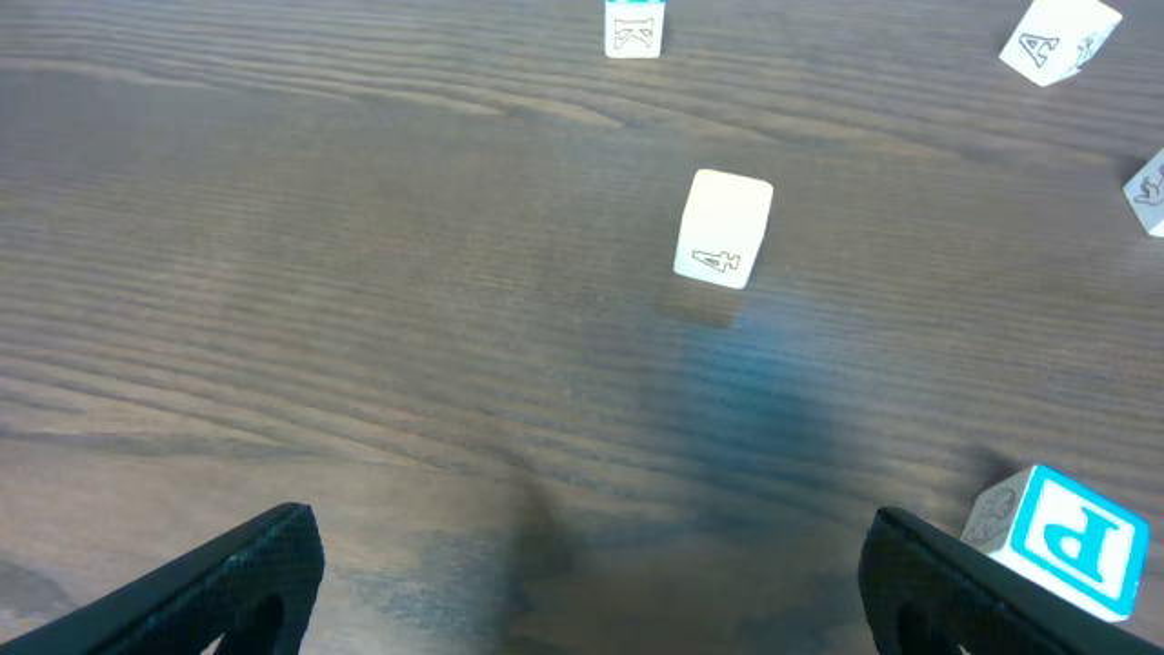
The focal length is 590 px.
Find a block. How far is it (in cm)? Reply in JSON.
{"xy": [730, 201], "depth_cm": 21.6}
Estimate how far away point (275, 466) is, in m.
0.20
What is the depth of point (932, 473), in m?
0.19
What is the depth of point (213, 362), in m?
0.22
